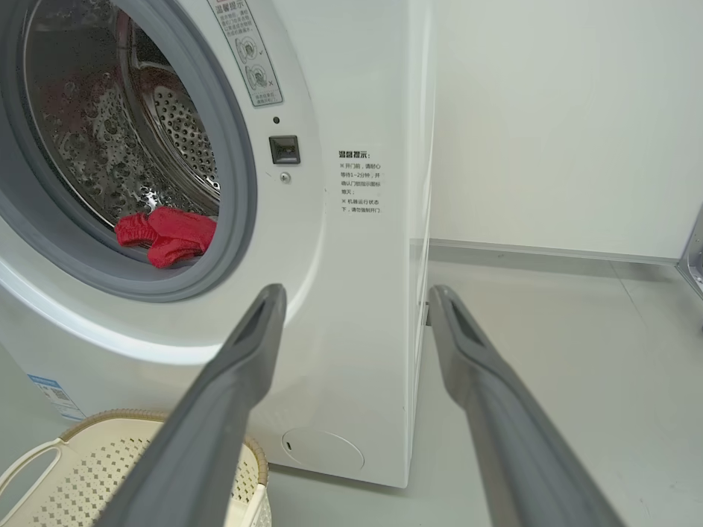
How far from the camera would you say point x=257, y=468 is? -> 381 mm.
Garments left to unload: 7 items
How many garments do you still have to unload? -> 7 items
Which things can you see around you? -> I can see a washing machine, a red cloth item, a cream basket, a white wall, a grey floor and my gripper fingers.
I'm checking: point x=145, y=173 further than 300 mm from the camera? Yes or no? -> Yes.
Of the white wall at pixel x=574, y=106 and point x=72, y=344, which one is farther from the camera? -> The white wall at pixel x=574, y=106.
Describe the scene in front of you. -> A white front-loading washing machine stands open on a pale grey floor, with a red cloth item resting at the edge of its drum. A cream basket sits on the floor in front of it, and a plain white wall is behind. Your two grey gripper fingers reach in from the bottom of the view.
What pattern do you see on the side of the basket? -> The basket's side has rows of small holes.
